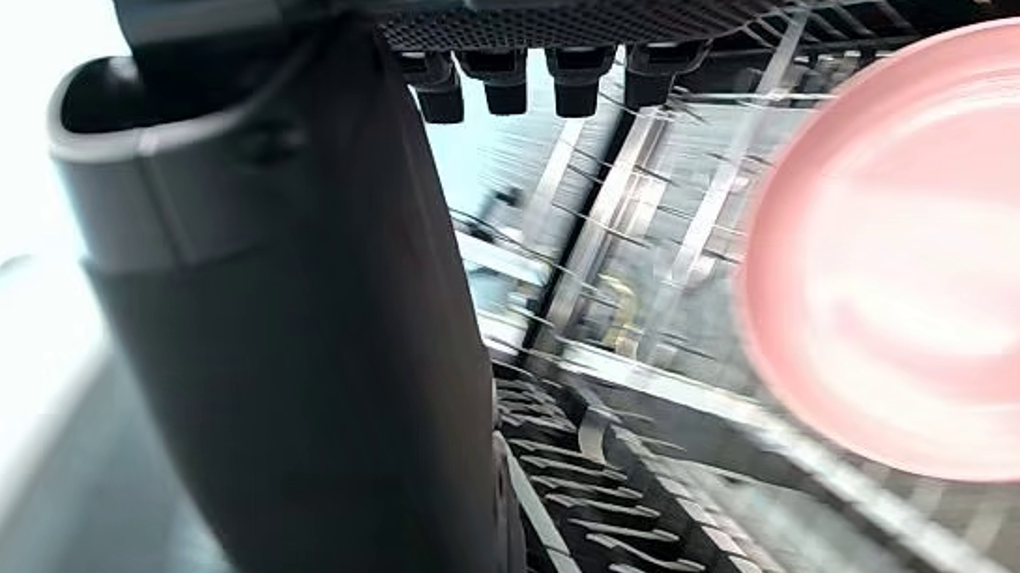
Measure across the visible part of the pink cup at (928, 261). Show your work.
Actual size ≈ 19.0 cm
Opposite edges: (928, 40), (928, 474)
Apparent size = 474 - 40 = 434 px
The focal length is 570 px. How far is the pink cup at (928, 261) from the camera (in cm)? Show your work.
Distance from the camera = focal length · actual size / apparent size = 570 · 19.0 / 434 = 25.0 cm
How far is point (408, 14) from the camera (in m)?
0.071
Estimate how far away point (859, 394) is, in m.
0.270
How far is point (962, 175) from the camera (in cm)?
26.5
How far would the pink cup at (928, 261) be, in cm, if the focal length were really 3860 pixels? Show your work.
Distance from the camera = focal length · actual size / apparent size = 3860 · 19.0 / 434 = 169.0 cm
